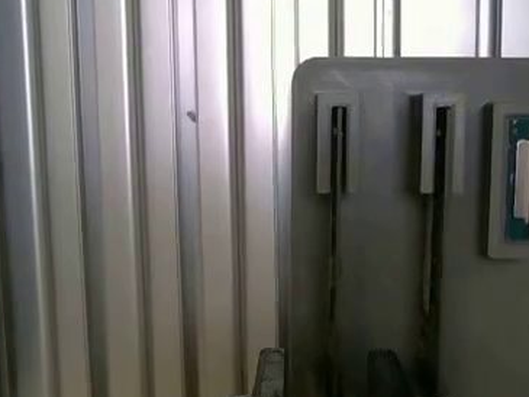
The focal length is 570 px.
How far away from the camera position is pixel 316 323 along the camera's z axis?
0.749 feet

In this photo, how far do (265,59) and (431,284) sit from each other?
10.9 cm

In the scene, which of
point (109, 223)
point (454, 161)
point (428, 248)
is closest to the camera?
point (454, 161)

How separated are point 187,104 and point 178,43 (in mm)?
24

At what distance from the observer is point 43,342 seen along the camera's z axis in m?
0.24

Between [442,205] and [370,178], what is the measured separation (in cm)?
3.2

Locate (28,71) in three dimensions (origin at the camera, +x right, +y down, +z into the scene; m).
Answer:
(-0.095, -0.051, 0.232)

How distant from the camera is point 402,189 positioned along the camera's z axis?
0.22 meters

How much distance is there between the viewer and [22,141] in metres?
0.23

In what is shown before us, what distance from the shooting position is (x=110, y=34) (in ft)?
0.75

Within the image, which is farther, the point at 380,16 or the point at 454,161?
the point at 380,16

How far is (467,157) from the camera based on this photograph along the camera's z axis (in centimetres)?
21.6

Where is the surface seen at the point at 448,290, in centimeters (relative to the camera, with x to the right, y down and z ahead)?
(7.3, 3.6, 22.3)

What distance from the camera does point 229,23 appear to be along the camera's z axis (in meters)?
0.23

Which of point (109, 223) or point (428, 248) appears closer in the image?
point (428, 248)

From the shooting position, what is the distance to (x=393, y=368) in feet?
0.47

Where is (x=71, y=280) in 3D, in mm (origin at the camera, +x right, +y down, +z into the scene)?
(-80, 34, 241)

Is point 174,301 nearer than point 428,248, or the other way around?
point 428,248

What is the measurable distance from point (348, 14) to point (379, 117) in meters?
0.04

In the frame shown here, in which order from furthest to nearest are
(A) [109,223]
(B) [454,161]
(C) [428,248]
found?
(A) [109,223] → (C) [428,248] → (B) [454,161]

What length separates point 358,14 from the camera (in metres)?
0.22

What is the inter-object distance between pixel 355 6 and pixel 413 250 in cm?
9.8
